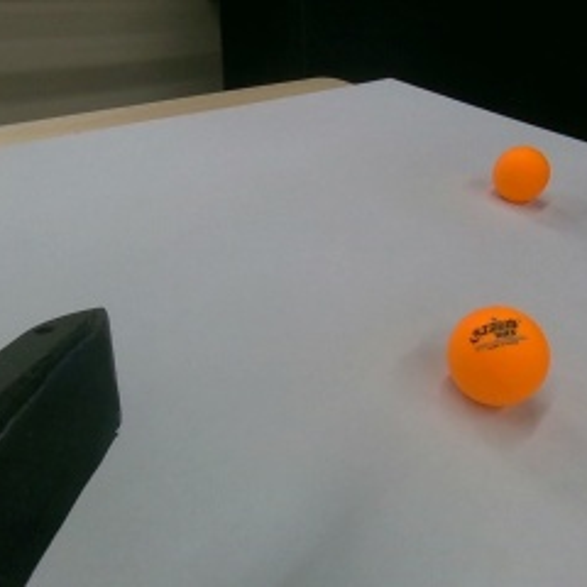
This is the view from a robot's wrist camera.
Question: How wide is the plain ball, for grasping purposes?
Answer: around 40 millimeters

